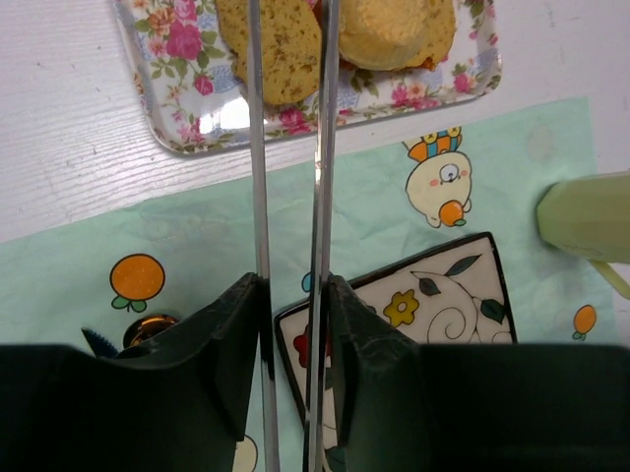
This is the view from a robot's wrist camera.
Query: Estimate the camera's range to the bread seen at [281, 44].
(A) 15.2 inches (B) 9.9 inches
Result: (B)
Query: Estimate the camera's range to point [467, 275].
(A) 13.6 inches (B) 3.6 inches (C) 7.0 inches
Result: (A)
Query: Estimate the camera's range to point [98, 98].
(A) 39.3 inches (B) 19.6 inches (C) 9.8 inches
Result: (C)
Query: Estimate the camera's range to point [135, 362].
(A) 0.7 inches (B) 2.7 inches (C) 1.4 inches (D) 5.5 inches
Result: (B)
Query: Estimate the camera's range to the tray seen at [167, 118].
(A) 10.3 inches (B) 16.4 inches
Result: (A)
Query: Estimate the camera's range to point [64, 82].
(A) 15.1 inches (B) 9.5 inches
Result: (B)
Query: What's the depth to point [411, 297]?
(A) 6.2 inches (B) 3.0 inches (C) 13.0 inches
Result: (C)
